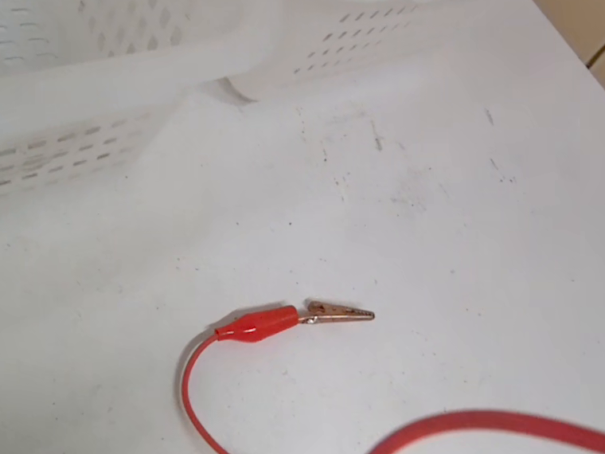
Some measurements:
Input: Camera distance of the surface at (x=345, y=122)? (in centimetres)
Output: It's roughly 35.9 cm from the lens.
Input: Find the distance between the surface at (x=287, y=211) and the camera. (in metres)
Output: Approximately 0.303 m.
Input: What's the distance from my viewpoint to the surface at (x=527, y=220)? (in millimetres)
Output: About 390 mm.
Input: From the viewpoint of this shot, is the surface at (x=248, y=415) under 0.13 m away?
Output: No
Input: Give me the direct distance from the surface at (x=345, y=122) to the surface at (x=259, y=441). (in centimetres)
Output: ~20.4 cm
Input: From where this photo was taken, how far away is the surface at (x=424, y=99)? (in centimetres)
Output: Depth: 40.6 cm.
